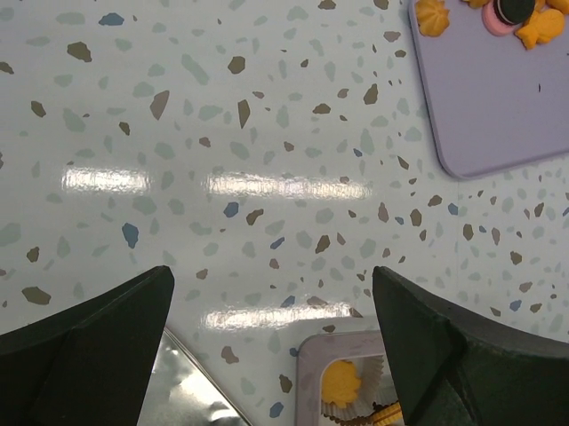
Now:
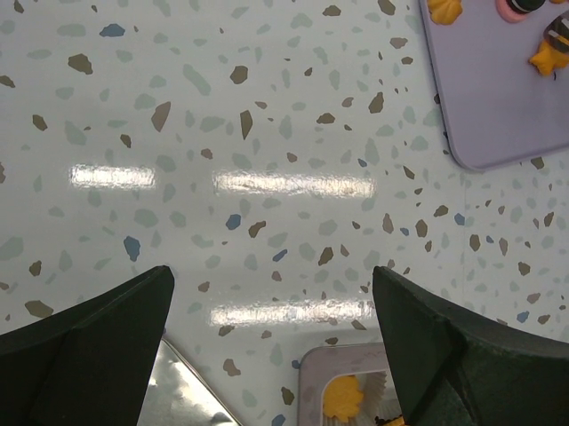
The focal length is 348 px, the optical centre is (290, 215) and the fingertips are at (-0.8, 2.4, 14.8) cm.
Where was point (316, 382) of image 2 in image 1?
[313, 368]
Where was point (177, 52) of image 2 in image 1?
[175, 42]
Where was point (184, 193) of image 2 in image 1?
[182, 180]
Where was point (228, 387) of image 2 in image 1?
[226, 375]
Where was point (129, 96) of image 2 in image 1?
[128, 84]
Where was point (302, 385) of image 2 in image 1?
[300, 373]
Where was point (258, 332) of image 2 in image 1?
[256, 319]
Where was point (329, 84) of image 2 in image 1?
[325, 75]
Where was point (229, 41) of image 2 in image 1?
[227, 32]
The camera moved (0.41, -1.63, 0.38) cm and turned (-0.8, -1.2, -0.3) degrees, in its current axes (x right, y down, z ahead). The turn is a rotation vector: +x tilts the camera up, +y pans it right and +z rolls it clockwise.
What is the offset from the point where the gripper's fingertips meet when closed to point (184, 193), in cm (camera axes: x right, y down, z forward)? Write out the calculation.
Match in image 1: (182, 180)
Lens distortion: small
Corrected for the turn = (182, 180) rotated by (0.8, 1.2, 0.3) degrees = (190, 175)
Disparity in y = 175 - 193 = -18 px
Pixels from centre = 175 - 215 = -40 px
Depth = (focal length · move down - pixels from centre · move ahead) / disparity = (348 · (-1.63) - (-40) · 0.38) / (-18) = (-567.24 - (-15.2)) / (-18) = -552.04 / (-18) = 30.7 cm
Right of the camera = (x - centre x) · depth / focal length = (184 - 290) · 30.7 / 348 = -9.4 cm
Down from the camera = (y - centre y) · depth / focal length = (193 - 215) · 30.7 / 348 = -1.9 cm
Offset = (right, down, depth) - fingertips = (-9.4, -1.9, 30.7) - (-0.8, 2.4, 14.8) = (-8.6, -4.3, 15.9) cm
Would closing now pinch that exact spot? no
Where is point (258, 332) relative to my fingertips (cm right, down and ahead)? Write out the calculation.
Match in image 1: (256, 319)
Lens distortion: small
Corrected for the turn = (256, 319) rotated by (0.8, 1.2, 0.3) degrees = (263, 313)
Disparity in y = 313 - 332 = -19 px
Pixels from centre = 313 - 215 = 98 px
Depth = (focal length · move down - pixels from centre · move ahead) / disparity = (348 · (-1.63) - 98 · 0.38) / (-19) = (-567.24 - 37.24) / (-19) = -604.48 / (-19) = 31.8 cm
Right of the camera = (x - centre x) · depth / focal length = (258 - 290) · 31.8 / 348 = -2.9 cm
Down from the camera = (y - centre y) · depth / focal length = (332 - 215) · 31.8 / 348 = 10.7 cm
Offset = (right, down, depth) - fingertips = (-2.9, 10.7, 31.8) - (-0.8, 2.4, 14.8) = (-2.1, 8.3, 17.0) cm
Would closing now pinch that exact spot? no
